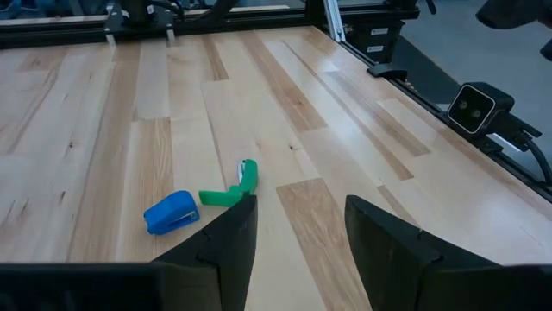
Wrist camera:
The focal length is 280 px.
* **sideways offset of the blue mini stapler seen at (x=173, y=212) from fingertips:** left by 3.5 in
* **the blue mini stapler seen at (x=173, y=212) axial distance ahead of gripper:** 3.4 in
